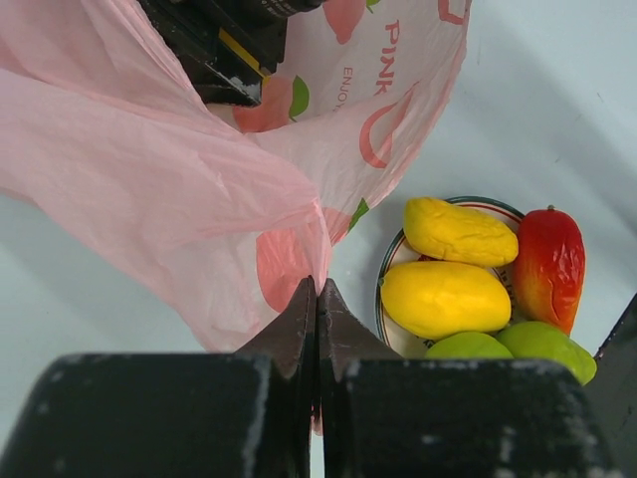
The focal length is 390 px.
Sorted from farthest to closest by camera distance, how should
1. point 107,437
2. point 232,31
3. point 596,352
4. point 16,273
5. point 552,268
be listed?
1. point 596,352
2. point 552,268
3. point 16,273
4. point 232,31
5. point 107,437

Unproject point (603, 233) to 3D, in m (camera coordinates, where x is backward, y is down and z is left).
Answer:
(-0.401, -0.005, -0.306)

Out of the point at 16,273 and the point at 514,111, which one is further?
the point at 514,111

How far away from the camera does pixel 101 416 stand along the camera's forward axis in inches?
1.18

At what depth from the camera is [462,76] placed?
1.274 feet

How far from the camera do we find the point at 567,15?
430 millimetres

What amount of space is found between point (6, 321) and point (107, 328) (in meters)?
0.070

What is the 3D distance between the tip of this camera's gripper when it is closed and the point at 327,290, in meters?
0.020

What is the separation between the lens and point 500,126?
1.281 ft

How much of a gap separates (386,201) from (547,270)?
150mm

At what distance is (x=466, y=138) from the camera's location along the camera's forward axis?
38.0 cm

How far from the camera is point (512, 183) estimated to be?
1.262 ft

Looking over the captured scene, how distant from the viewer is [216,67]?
0.801ft

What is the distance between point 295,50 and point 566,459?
13.04 inches

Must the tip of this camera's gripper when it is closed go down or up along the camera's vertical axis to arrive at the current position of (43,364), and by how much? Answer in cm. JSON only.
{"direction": "down", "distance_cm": 7.6}

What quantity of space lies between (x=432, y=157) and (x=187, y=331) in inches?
10.62

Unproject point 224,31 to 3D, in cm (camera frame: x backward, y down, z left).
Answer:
(-23.2, -12.6, 5.7)

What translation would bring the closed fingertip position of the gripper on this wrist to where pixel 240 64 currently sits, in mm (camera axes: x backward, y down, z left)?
(-104, -133, 49)

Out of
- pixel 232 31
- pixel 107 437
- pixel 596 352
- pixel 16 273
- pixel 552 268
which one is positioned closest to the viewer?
pixel 107 437

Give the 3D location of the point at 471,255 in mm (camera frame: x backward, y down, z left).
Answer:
(-313, 14, -126)

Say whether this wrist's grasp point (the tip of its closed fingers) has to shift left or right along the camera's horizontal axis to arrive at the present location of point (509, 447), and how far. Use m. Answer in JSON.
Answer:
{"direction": "right", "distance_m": 0.016}

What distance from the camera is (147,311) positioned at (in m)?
0.299

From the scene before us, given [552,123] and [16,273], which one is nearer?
[16,273]

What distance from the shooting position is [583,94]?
0.420 meters

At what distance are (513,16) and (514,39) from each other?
27mm

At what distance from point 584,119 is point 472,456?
1.649 ft

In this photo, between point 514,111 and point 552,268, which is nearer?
point 552,268
